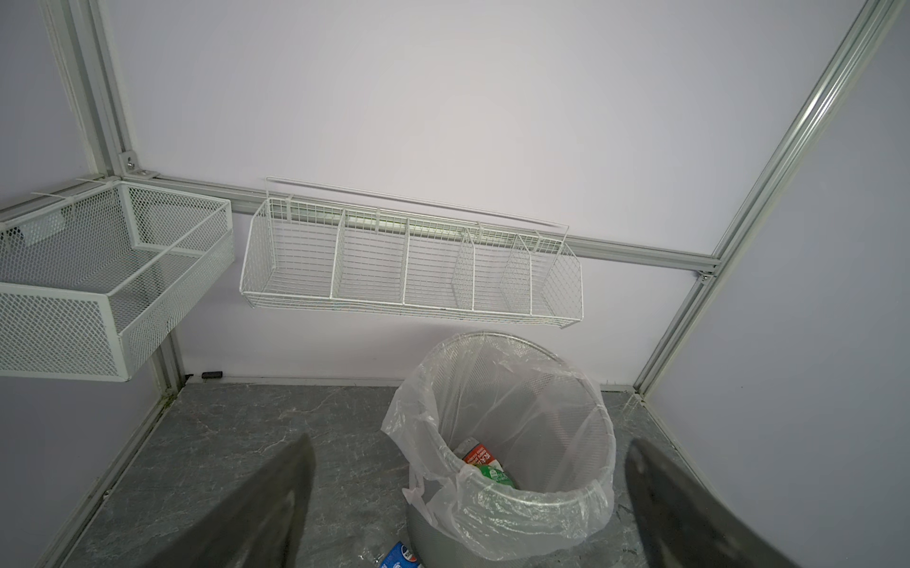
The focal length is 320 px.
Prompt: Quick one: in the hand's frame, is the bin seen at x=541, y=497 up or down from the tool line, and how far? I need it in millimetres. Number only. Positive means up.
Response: -236

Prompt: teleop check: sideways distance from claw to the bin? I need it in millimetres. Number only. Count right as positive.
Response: 83

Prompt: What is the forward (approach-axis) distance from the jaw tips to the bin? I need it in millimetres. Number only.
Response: 131

